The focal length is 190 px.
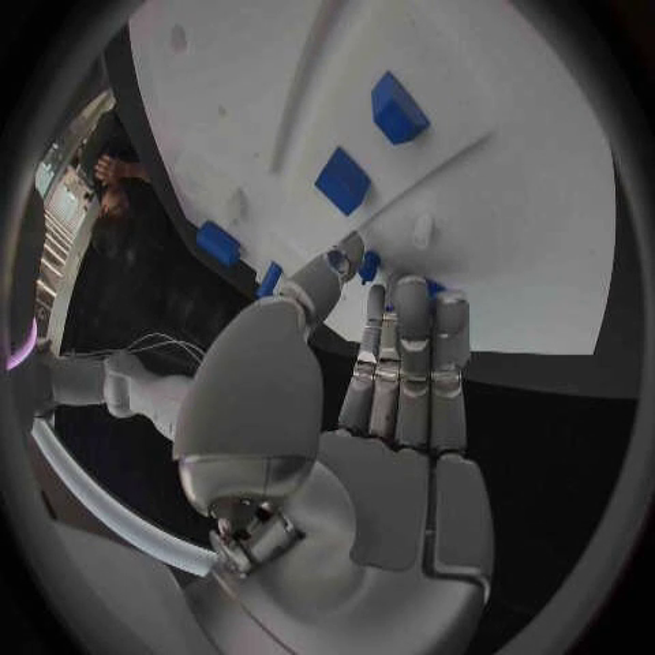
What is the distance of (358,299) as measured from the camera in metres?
0.197

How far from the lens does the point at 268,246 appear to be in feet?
0.636

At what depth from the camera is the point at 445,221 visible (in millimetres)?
79

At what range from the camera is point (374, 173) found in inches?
2.85

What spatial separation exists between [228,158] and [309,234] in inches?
3.18

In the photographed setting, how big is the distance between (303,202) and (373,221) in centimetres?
4.9

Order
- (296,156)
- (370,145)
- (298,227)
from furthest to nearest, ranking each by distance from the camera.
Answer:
(298,227) > (296,156) > (370,145)

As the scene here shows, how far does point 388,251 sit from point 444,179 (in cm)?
5.9

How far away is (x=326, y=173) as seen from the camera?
66mm

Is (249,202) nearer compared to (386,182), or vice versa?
(386,182)

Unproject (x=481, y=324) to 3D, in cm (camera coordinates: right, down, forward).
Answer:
(12.5, -0.2, 12.2)

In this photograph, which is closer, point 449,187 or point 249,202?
point 449,187

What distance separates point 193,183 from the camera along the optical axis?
12.0 centimetres

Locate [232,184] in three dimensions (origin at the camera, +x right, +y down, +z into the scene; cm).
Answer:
(-8.2, -9.7, 12.7)

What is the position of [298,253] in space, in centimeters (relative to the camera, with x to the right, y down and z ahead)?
(-3.1, -5.8, 17.4)

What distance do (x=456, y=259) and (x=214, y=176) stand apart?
18.9 cm

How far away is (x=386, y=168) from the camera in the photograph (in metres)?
0.067

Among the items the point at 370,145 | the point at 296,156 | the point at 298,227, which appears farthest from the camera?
the point at 298,227

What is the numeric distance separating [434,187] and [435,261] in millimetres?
44

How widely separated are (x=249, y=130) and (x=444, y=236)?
4.70 inches

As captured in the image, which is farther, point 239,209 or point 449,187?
point 239,209

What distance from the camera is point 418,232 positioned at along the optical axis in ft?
0.265

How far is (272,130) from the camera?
7.1 cm
